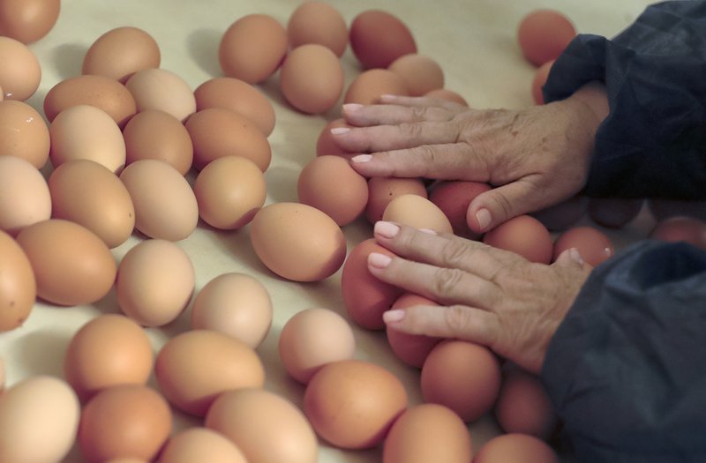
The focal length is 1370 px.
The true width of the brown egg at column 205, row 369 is 4.5 centimeters.
